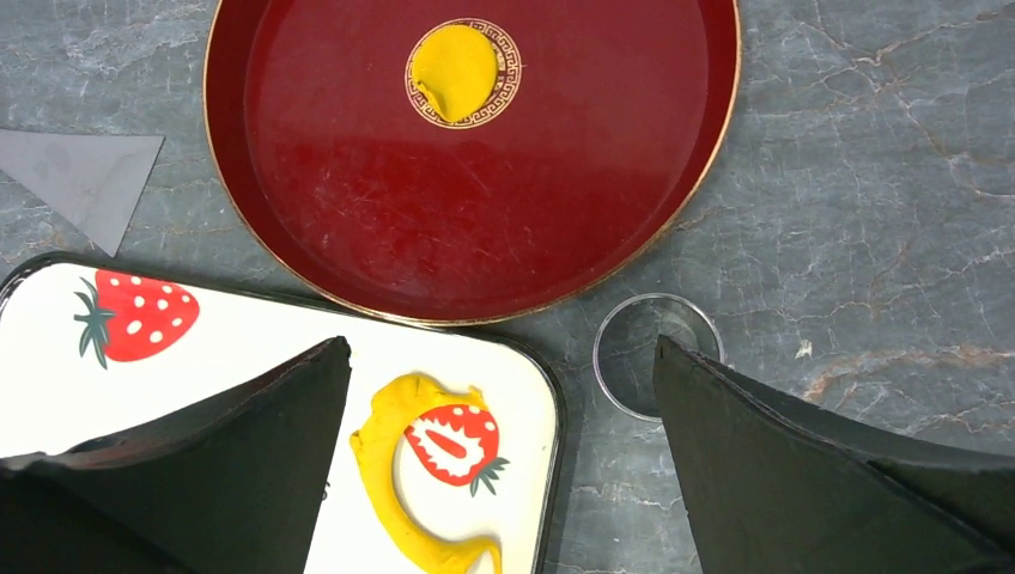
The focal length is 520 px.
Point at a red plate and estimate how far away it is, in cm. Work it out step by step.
Location: (445, 226)
Opposite edges: (217, 162), (710, 162)
Apparent size = 710 − 217 = 493 px
True size ≈ 27.1 cm
Distance from the camera = focal length × true size ÷ apparent size = 520 × 27.1 ÷ 493 = 28.6 cm
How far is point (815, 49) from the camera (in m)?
0.283
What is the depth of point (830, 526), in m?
0.069
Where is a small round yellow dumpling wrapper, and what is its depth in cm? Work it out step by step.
Location: (453, 71)
Opposite edges: (429, 35), (484, 103)
Apparent size = √((484 − 429)² + (103 − 35)²) = 87 px
True size ≈ 5.4 cm
Distance from the camera = focal length × true size ÷ apparent size = 520 × 5.4 ÷ 87 = 32.3 cm
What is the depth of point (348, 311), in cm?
28.5
